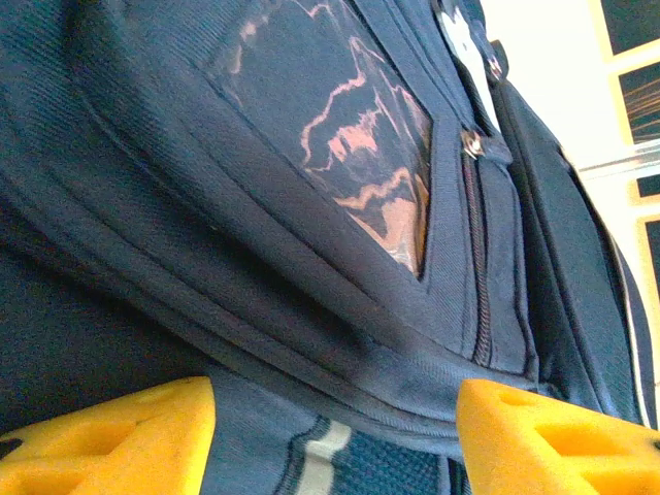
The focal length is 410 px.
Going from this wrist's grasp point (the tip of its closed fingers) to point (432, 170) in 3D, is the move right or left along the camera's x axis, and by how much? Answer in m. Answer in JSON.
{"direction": "right", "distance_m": 0.038}

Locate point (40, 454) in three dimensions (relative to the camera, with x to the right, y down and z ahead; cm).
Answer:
(-4.3, 3.1, 6.0)

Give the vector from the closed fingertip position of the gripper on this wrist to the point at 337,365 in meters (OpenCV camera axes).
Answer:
(0.001, -0.006, 0.005)

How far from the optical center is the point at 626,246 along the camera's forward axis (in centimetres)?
67.0

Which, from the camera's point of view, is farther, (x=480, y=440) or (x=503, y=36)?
(x=503, y=36)

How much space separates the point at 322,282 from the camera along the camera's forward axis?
0.314ft

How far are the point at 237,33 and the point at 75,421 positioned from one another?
90 millimetres

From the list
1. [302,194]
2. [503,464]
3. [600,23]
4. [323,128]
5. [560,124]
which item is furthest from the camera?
[560,124]

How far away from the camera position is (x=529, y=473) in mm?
63

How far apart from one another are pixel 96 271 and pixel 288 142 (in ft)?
0.183

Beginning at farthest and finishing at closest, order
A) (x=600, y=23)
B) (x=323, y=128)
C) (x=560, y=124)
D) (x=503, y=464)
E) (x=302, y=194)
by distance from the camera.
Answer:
(x=560, y=124) → (x=600, y=23) → (x=323, y=128) → (x=302, y=194) → (x=503, y=464)

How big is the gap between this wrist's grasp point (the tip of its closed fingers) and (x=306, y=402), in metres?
0.007

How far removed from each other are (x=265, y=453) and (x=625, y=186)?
808mm

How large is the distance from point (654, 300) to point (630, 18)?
16.95 inches

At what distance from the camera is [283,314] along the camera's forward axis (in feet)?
0.298

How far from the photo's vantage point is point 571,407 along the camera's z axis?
75 millimetres

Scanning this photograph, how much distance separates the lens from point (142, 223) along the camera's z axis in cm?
7.5

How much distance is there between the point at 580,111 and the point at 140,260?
26.05 inches

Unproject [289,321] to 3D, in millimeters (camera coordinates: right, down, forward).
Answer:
(-9, 16, 92)

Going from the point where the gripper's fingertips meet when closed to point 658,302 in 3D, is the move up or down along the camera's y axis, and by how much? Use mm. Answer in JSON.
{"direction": "down", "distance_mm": 48}

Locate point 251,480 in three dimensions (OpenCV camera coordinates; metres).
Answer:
(-0.017, 0.051, 0.090)

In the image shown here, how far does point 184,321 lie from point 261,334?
1.6 cm

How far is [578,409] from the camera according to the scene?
7.4cm

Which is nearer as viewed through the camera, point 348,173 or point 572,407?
point 572,407

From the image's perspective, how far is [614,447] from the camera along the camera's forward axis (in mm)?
65

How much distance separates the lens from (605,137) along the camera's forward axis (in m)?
0.638
